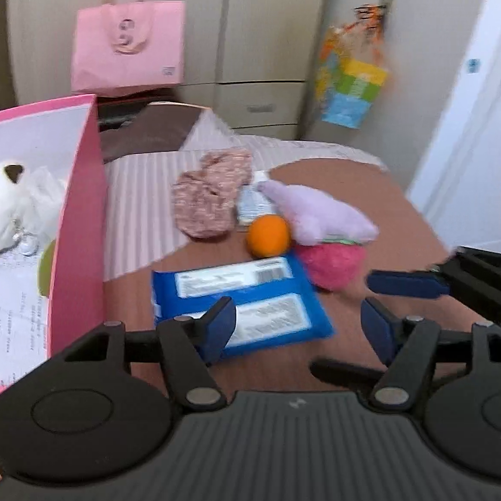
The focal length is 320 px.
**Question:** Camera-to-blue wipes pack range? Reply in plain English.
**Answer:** The blue wipes pack lies at roughly 0.237 m from the camera.

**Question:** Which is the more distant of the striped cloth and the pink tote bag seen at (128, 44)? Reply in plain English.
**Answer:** Of the striped cloth and the pink tote bag seen at (128, 44), the more distant from the viewpoint is the pink tote bag.

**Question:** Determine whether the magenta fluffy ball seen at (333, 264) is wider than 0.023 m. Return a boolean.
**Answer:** true

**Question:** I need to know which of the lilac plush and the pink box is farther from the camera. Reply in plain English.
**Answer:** In terms of distance to the camera, between the lilac plush and the pink box the larger belongs to the lilac plush.

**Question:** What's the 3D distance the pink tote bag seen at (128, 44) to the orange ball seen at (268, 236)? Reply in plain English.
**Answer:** Going straight from the pink tote bag seen at (128, 44) to the orange ball seen at (268, 236) covers 0.764 m.

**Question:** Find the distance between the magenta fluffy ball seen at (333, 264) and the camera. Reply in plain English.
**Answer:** The distance from the camera to the magenta fluffy ball seen at (333, 264) is 0.261 m.

